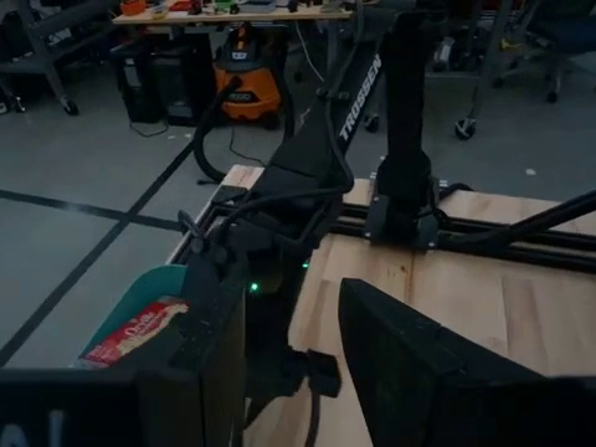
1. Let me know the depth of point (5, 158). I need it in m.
2.76
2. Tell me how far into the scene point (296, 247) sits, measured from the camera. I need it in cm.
34
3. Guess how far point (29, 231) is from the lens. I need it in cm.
213
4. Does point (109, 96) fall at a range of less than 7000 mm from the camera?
yes
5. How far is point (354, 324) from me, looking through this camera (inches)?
4
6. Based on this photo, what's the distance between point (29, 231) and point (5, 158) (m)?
1.03
